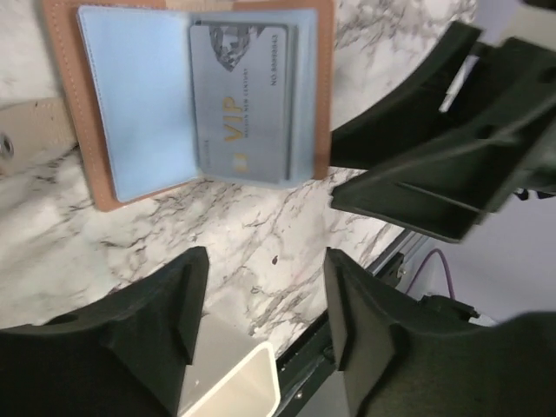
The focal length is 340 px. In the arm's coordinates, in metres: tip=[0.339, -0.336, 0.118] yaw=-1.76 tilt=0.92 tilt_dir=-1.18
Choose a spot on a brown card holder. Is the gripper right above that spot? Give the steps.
Brown card holder: at (76, 95)
Going straight down, the gripper lands at: (151, 198)
Gap right in the image ≈ -0.030 m
Gap up in the image ≈ 0.063 m
Image right, in the arm's axes = (cos(yaw), sin(yaw)) = (cos(-1.76), sin(-1.76)) = (-0.188, -0.982)
Image up, in the arm's axes = (-sin(yaw), cos(yaw)) = (0.982, -0.188)
Move = gap right * image right + gap up * image up = -0.030 * (-0.188, -0.982) + 0.063 * (0.982, -0.188) = (0.068, 0.018) m
New position = tip + move = (0.339, -0.336) + (0.068, 0.018) = (0.407, -0.318) m
Length of the move = sqrt(0.068^2 + 0.018^2) = 0.070 m
Lined up (within 0.02 m)? 0.070 >= 0.02, so no
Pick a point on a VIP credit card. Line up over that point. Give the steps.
VIP credit card: at (238, 58)
Going straight down, the gripper lands at: (151, 198)
Gap right in the image ≈ 0.038 m
Gap up in the image ≈ 0.079 m
Image right, in the arm's axes = (cos(yaw), sin(yaw)) = (cos(-1.76), sin(-1.76)) = (-0.188, -0.982)
Image up, in the arm's axes = (-sin(yaw), cos(yaw)) = (0.982, -0.188)
Move = gap right * image right + gap up * image up = 0.038 * (-0.188, -0.982) + 0.079 * (0.982, -0.188) = (0.070, -0.052) m
New position = tip + move = (0.339, -0.336) + (0.070, -0.052) = (0.409, -0.388) m
Length of the move = sqrt(0.070^2 + (-0.052)^2) = 0.087 m
Lined up before the move (within 0.02 m)? 0.087 >= 0.02, so no
